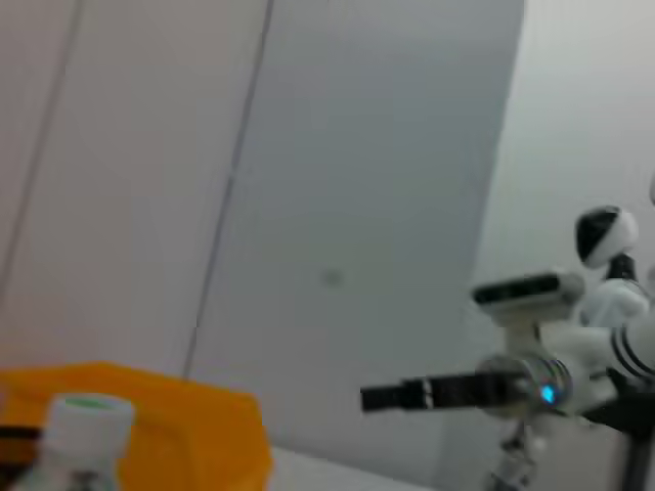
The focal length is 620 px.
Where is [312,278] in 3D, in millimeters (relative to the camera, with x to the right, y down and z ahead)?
(-13, 49, 995)

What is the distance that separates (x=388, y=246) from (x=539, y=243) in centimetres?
27.1

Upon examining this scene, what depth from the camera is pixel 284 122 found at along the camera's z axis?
1.028 metres

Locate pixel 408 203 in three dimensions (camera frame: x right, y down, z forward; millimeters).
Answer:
(140, -72, 991)

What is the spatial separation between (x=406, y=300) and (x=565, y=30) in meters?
0.579

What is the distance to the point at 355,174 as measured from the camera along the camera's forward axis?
3.298 feet

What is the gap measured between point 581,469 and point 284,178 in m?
1.137

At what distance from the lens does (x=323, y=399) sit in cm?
96.1

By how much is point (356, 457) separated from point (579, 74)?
756 millimetres

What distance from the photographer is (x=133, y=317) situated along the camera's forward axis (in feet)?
2.586

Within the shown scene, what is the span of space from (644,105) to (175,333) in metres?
0.863

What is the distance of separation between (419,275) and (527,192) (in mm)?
261

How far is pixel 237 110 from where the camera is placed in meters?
0.987

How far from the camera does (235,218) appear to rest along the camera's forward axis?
100.9 centimetres

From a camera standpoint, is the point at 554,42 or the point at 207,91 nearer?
the point at 207,91

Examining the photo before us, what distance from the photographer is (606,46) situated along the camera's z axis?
3.629 ft

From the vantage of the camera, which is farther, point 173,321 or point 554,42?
point 554,42

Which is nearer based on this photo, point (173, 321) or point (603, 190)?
point (173, 321)

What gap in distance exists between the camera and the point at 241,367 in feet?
3.205

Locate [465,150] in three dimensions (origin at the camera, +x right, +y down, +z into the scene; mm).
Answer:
(232, -156, 1003)

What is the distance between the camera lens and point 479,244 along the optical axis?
0.994 m
